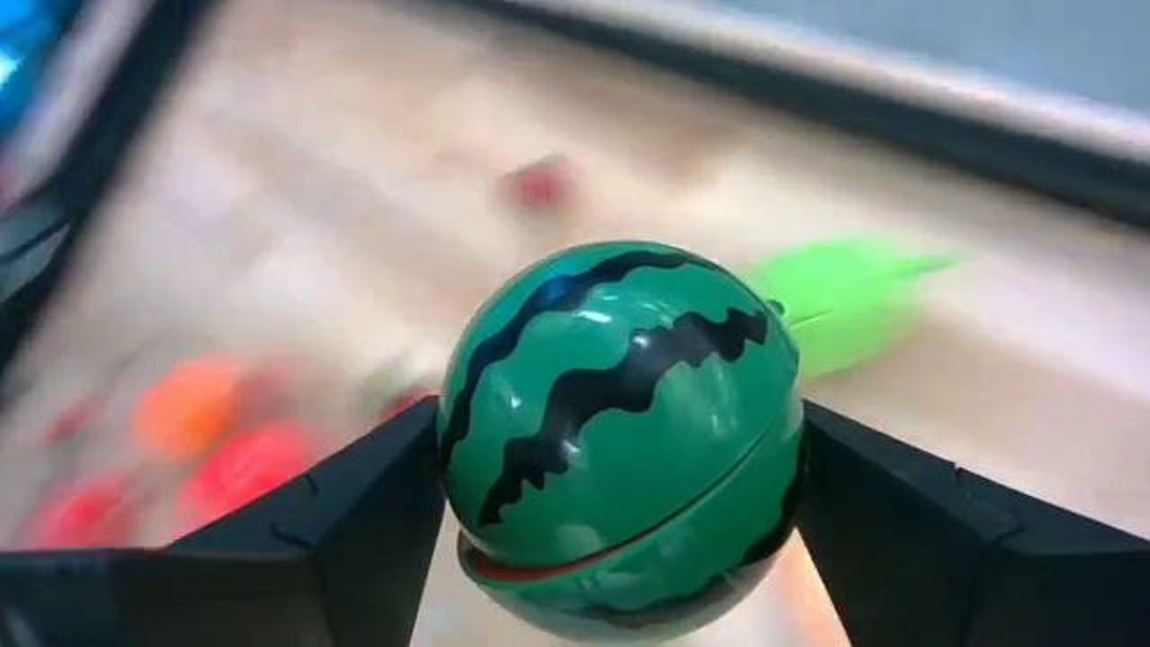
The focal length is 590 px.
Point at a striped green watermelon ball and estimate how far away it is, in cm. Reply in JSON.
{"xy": [620, 421], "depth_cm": 7.4}
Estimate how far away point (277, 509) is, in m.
0.064
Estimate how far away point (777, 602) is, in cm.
22.7
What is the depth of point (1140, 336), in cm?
20.0
